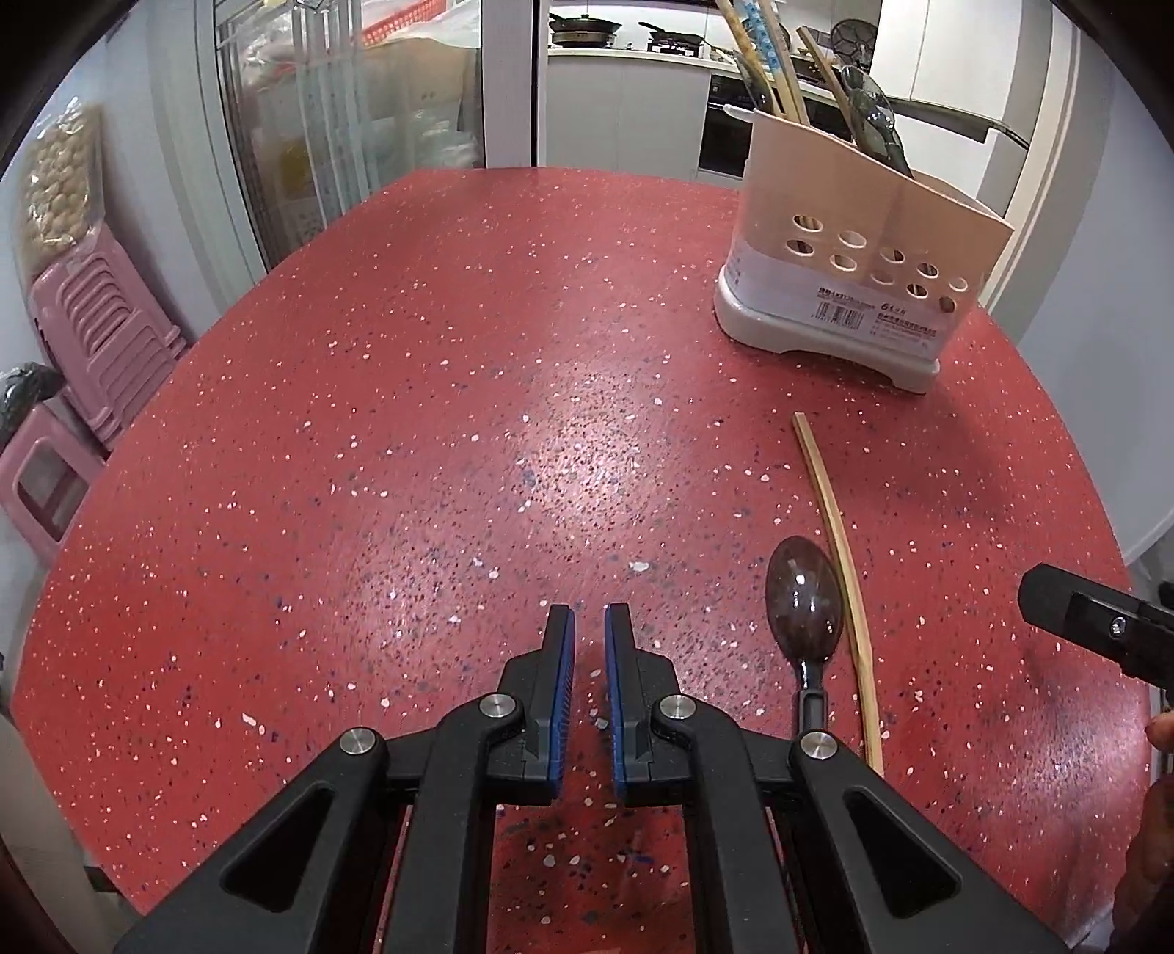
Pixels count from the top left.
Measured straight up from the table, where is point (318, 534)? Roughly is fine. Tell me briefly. Relative to the table, the height of point (318, 534) is 0 cm.
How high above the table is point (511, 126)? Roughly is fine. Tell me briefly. Relative to the table, the height of point (511, 126) is 6 cm.
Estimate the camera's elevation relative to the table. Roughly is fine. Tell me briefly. The camera is 14 cm above the table.
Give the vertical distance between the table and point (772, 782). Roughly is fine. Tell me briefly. Relative to the table, the height of point (772, 782) is 7 cm.
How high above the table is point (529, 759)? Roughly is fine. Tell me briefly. Point (529, 759) is 6 cm above the table.
